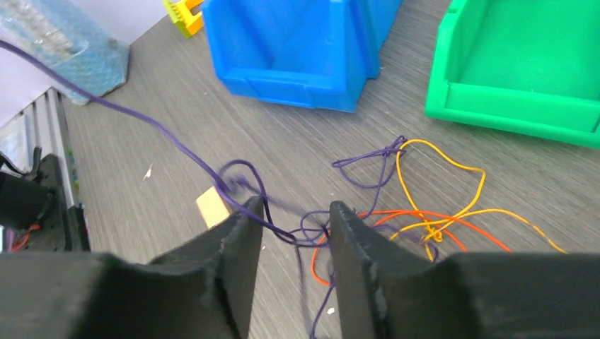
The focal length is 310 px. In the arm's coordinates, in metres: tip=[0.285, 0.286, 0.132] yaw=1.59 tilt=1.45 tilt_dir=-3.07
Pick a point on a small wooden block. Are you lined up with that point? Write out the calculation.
Small wooden block: at (215, 208)
Spot straight below the gripper: (346, 264)
Gap right in the image ≈ -0.122 m
Gap up in the image ≈ 0.059 m
Image right, in the arm's axes = (cos(yaw), sin(yaw)) = (cos(1.59), sin(1.59)) = (-0.019, 1.000)
Image up, in the arm's axes = (-sin(yaw), cos(yaw)) = (-1.000, -0.019)
Move = gap right × image right + gap up × image up = -0.122 × (-0.019, 1.000) + 0.059 × (-1.000, -0.019) = (-0.057, -0.123) m
New position = tip + move = (0.285, 0.286) + (-0.057, -0.123) = (0.228, 0.163) m
Length of the move = √((-0.057)² + (-0.123)²) = 0.136 m
Lined up (within 0.02 m)? 0.136 ≥ 0.02, so no
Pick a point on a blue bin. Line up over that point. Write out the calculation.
Blue bin: at (294, 47)
Spot straight below the gripper: (346, 264)
Gap right in the image ≈ -0.043 m
Gap up in the image ≈ 0.269 m
Image right, in the arm's axes = (cos(yaw), sin(yaw)) = (cos(1.59), sin(1.59)) = (-0.019, 1.000)
Image up, in the arm's axes = (-sin(yaw), cos(yaw)) = (-1.000, -0.019)
Move = gap right × image right + gap up × image up = -0.043 × (-0.019, 1.000) + 0.269 × (-1.000, -0.019) = (-0.268, -0.048) m
New position = tip + move = (0.285, 0.286) + (-0.268, -0.048) = (0.017, 0.238) m
Length of the move = √((-0.268)² + (-0.048)²) = 0.272 m
Lined up already (within 0.02 m)? 0.272 ≥ 0.02, so no
